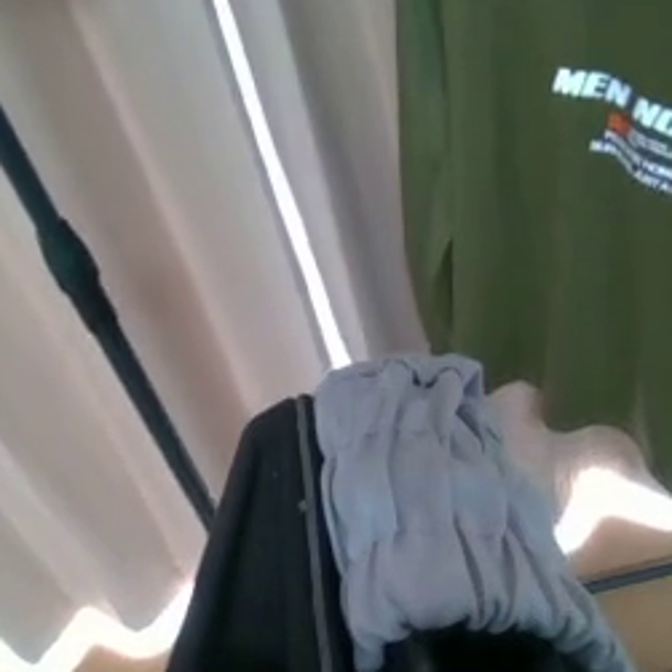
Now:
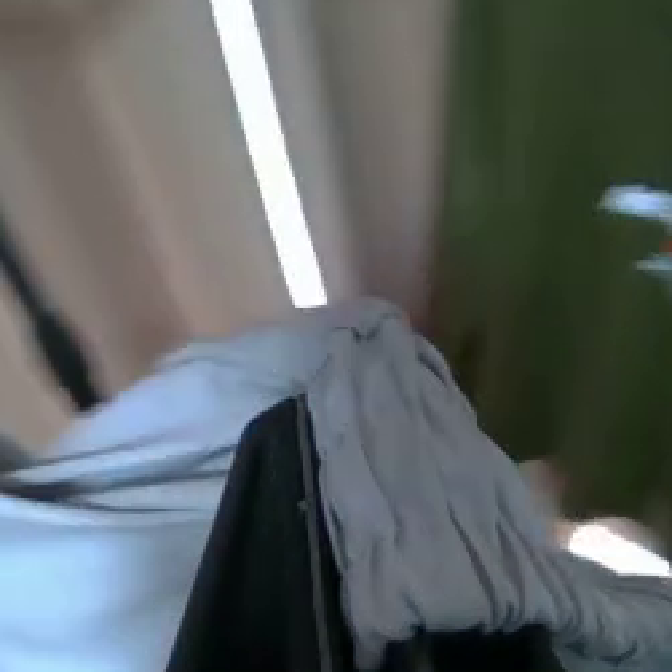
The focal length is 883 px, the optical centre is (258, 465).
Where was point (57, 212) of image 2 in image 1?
[58, 168]
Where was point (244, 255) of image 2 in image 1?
[231, 199]
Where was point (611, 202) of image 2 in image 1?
[553, 88]
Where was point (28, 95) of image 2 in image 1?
[25, 55]
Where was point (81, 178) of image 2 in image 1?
[78, 135]
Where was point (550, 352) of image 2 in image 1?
[518, 258]
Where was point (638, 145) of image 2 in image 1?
[567, 30]
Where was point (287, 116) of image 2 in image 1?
[258, 53]
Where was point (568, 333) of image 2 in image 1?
[532, 235]
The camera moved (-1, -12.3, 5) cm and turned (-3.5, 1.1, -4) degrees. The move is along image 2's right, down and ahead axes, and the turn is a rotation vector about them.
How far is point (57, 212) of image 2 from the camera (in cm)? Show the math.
Same point in image 1: (58, 168)
Lens distortion: small
With the camera's turn undone = (58, 168) rotated by (3.5, -1.1, 4) degrees = (59, 91)
Disparity in y = 91 - 212 = -121 px
Pixels from centre = 91 - 465 = -374 px
Depth = (focal length * move down - pixels from centre * move ahead) / disparity = (883 * (-12.3) - (-374) * 5) / (-121) = (-10860.9 - (-1870)) / (-121) = -8990.9 / (-121) = 74.3 cm
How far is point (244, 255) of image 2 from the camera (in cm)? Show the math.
Same point in image 1: (231, 199)
Lens distortion: small
With the camera's turn undone = (231, 199) rotated by (3.5, -1.1, 4) degrees = (234, 137)
Disparity in y = 137 - 255 = -118 px
Pixels from centre = 137 - 465 = -328 px
Depth = (focal length * move down - pixels from centre * move ahead) / disparity = (883 * (-12.3) - (-328) * 5) / (-118) = (-10860.9 - (-1640)) / (-118) = -9220.9 / (-118) = 78.1 cm
